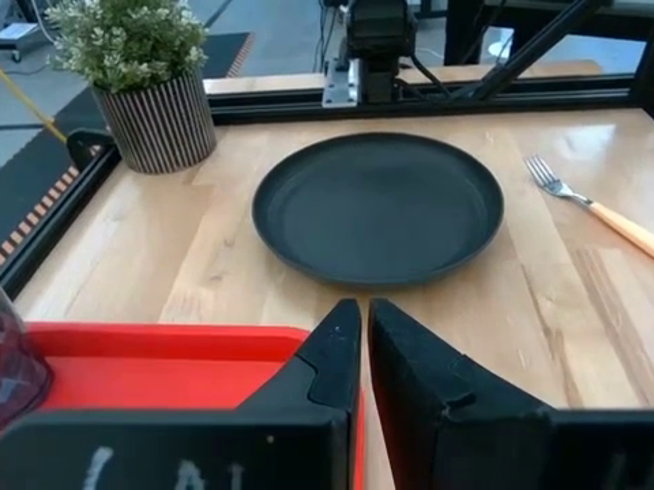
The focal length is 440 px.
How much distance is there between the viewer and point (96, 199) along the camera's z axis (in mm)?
554

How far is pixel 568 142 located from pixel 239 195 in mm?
417

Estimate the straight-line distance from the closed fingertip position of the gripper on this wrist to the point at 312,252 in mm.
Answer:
326

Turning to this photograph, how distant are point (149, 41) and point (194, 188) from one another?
0.170m

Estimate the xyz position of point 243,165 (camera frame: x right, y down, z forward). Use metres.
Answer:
(-0.111, -0.105, 0.583)

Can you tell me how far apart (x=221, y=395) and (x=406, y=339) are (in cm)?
28.7

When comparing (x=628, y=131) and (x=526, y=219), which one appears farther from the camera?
(x=628, y=131)

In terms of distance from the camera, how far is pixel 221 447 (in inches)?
1.36

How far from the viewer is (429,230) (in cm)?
44.5

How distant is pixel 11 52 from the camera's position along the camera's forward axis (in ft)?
12.625

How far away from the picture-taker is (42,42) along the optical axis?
3975mm

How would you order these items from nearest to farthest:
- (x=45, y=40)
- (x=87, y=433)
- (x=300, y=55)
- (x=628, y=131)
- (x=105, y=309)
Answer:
(x=87, y=433), (x=105, y=309), (x=628, y=131), (x=300, y=55), (x=45, y=40)

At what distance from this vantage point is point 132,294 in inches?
16.70

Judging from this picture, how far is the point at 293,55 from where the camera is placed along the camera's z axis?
10.045 ft

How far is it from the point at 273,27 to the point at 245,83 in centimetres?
318.1

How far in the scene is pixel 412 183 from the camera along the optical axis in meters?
0.504

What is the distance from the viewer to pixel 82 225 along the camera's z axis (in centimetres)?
51.5

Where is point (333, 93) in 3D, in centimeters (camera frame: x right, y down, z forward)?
(0.9, -23.1, 67.2)

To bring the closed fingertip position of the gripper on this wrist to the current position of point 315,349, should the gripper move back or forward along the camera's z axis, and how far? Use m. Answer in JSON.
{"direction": "back", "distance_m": 0.032}

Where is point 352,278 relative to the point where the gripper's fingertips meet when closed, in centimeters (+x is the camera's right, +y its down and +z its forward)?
(1.4, 1.0, 29.6)

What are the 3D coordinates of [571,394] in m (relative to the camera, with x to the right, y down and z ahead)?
(0.175, 0.107, 0.313)

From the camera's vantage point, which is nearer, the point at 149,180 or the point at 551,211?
the point at 551,211

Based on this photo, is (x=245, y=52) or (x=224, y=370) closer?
(x=224, y=370)

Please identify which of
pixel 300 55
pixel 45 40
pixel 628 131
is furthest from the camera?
pixel 45 40

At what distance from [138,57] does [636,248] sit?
54.3cm

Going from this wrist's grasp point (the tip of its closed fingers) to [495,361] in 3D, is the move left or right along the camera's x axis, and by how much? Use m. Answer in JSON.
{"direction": "right", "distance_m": 0.120}

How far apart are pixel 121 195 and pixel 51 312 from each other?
189 millimetres
